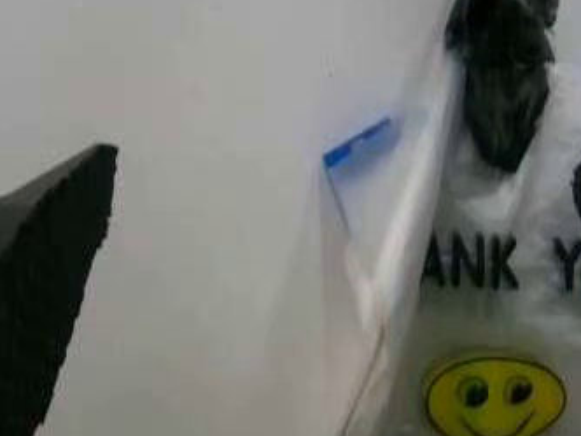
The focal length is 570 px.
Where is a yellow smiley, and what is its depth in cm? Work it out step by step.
Position in the image: (489, 405)
Edge pixels: (426, 403), (564, 403)
Apparent size = 564 − 426 = 138 px
Real size ≈ 11.1 cm
Depth = focal length × real size ÷ apparent size = 570 × 11.1 ÷ 138 = 45.8 cm
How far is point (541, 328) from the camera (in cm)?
44.2
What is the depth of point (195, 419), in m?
0.550
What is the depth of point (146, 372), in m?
0.536
